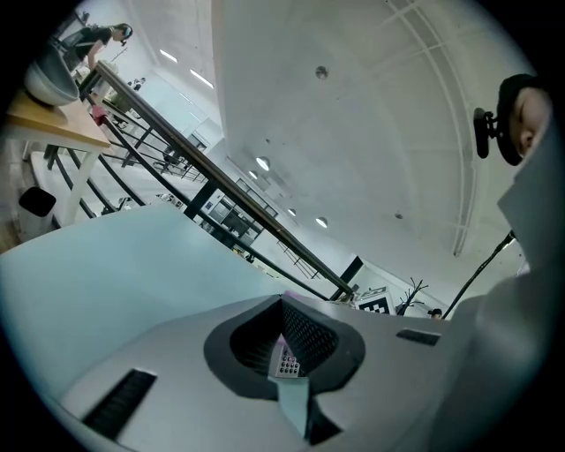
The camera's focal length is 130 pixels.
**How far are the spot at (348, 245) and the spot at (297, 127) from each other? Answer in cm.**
That's roughly 469.9 centimetres.

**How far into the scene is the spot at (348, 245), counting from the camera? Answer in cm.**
523.7 centimetres, roughly.

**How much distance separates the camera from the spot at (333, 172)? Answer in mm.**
Maybe 3693 millimetres.

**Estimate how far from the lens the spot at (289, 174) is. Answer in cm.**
The depth is 511.3 centimetres.

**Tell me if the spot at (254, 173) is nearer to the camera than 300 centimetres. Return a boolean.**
false

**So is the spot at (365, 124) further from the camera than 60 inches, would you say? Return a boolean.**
true

